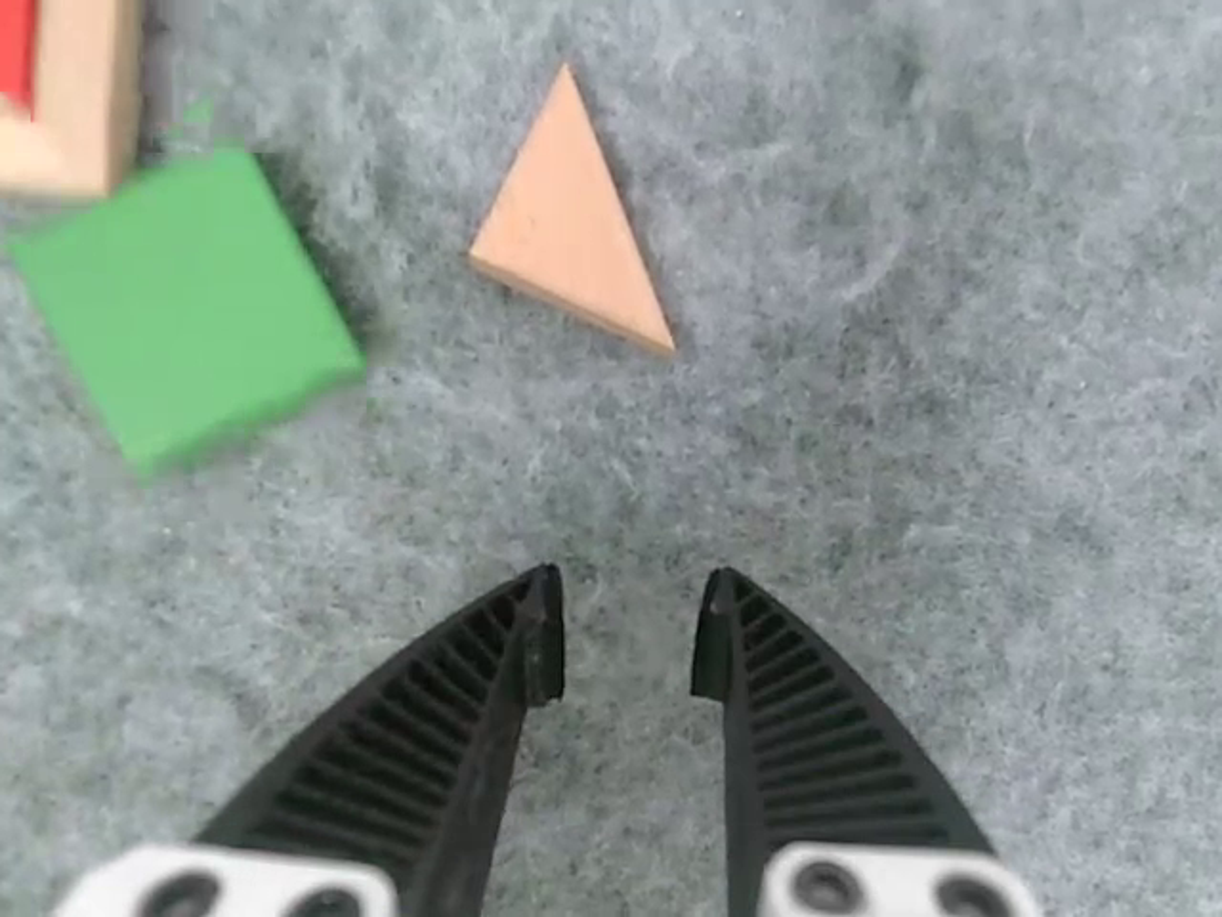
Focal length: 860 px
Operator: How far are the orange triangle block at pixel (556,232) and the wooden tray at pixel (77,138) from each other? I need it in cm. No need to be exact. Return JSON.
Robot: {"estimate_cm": 7}
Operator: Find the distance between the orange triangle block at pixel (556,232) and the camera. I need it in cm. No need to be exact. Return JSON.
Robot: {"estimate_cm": 13}
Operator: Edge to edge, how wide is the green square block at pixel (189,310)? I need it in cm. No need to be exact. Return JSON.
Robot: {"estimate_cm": 3}
